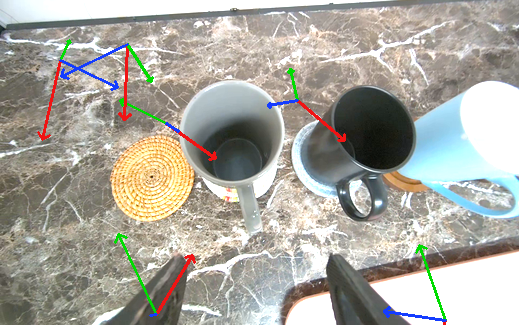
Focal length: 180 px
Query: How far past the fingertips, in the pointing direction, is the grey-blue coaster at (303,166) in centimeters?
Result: 16.4
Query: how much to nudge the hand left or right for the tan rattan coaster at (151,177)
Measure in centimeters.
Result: left by 13.9
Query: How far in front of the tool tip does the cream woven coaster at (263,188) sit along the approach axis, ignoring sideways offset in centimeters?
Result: 14.4
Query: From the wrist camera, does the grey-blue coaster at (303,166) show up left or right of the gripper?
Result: right
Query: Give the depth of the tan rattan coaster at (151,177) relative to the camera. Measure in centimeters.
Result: 24.4
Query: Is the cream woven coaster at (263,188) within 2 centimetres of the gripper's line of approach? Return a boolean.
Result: false
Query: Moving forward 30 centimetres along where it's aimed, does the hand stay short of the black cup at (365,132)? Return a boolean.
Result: false
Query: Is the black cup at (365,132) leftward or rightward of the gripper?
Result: right
